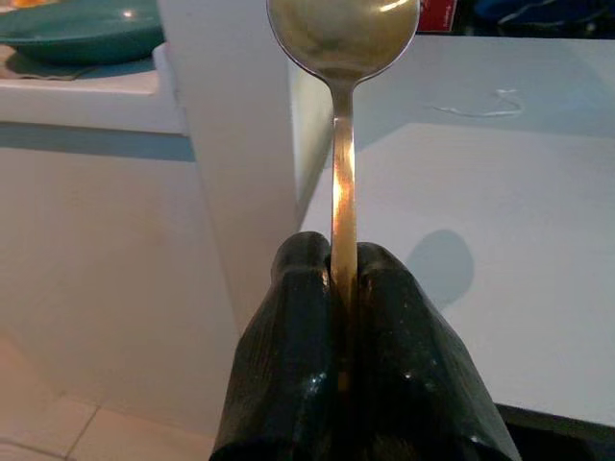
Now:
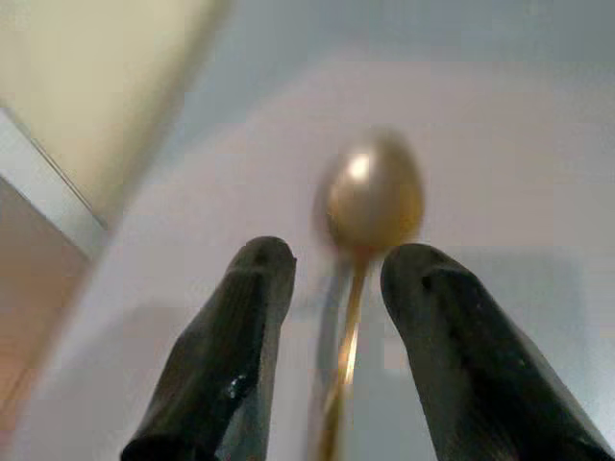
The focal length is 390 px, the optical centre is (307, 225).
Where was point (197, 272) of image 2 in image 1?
[371, 189]
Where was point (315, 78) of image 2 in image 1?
[411, 122]
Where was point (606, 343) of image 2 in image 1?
[578, 209]
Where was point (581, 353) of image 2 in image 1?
[565, 212]
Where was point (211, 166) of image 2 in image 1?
[365, 155]
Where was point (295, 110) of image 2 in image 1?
[404, 135]
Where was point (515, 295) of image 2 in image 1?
[531, 194]
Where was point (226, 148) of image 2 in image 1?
[371, 149]
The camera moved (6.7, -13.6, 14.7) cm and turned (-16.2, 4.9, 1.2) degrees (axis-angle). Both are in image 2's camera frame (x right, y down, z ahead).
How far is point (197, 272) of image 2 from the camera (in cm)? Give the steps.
Same point in image 1: (371, 189)
Lens distortion: small
Without the rotation = (371, 189) rotated by (16.2, -4.9, -1.2) degrees = (338, 71)
Shift in y = 71 - 272 = -201 px
Pixels from centre = 71 - 225 = -154 px
Depth = (focal length * move down - pixels from centre * move ahead) / shift = (390 * (-13.6) - (-154) * 14.7) / (-201) = (-5304 - (-2263.8)) / (-201) = -3040.2 / (-201) = 15.1 cm
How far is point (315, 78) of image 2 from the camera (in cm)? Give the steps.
Same point in image 1: (411, 122)
Lens distortion: small
Without the rotation = (411, 122) rotated by (16.2, -4.9, -1.2) degrees = (383, -8)
Shift in y = -8 - 78 = -86 px
Pixels from centre = -8 - 225 = -233 px
Depth = (focal length * move down - pixels from centre * move ahead) / shift = (390 * (-13.6) - (-233) * 14.7) / (-86) = (-5304 - (-3425.1)) / (-86) = -1878.9 / (-86) = 21.8 cm
